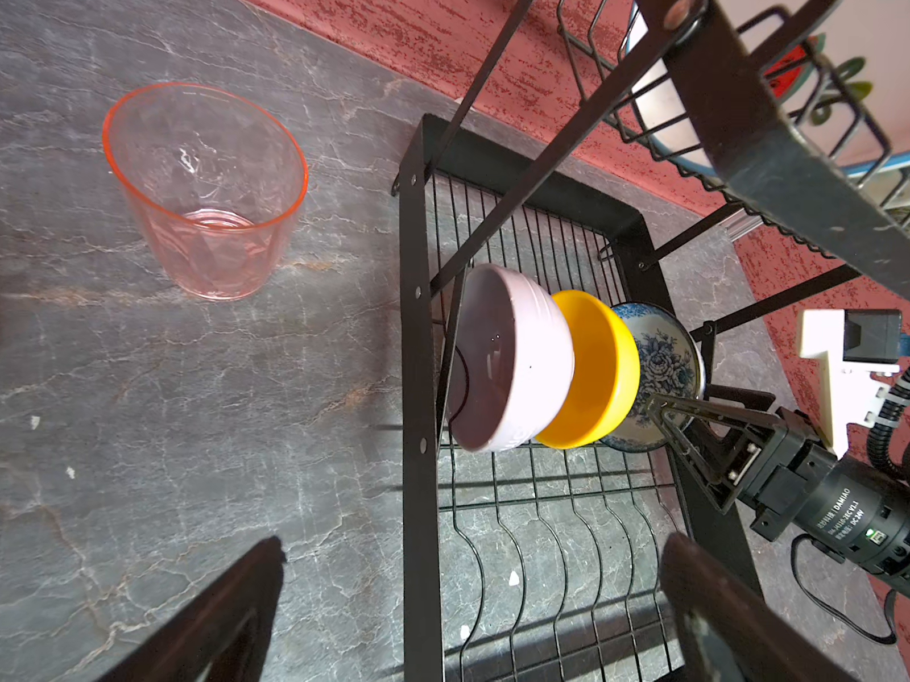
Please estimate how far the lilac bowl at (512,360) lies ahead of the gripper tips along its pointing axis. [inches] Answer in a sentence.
Along the gripper's pointing direction, the lilac bowl at (512,360) lies ahead of the fingertips by 4.8 inches.
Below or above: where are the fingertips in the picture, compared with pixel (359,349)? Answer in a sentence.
The fingertips appear below pixel (359,349) in the picture.
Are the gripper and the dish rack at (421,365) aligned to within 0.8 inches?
No
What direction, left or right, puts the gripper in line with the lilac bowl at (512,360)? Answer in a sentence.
The lateral correction needed for the lilac bowl at (512,360) is to the right.
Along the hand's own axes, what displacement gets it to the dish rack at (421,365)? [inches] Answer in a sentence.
Move the gripper 1.1 inches left, 1.3 inches down and 5.8 inches forward.
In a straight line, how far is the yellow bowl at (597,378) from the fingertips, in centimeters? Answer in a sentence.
Right now, the yellow bowl at (597,378) is 18.6 centimeters from the gripper tips.
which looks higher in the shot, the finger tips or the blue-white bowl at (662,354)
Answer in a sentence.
In the shot, the blue-white bowl at (662,354) appears higher than the finger tips.
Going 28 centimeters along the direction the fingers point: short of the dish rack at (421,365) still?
No
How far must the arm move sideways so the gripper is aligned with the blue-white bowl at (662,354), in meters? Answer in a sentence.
To line the gripper up with the blue-white bowl at (662,354), it needs to move 0.169 meters right.
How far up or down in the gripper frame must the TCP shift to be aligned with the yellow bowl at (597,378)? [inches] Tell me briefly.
Move the gripper 2.0 inches down.
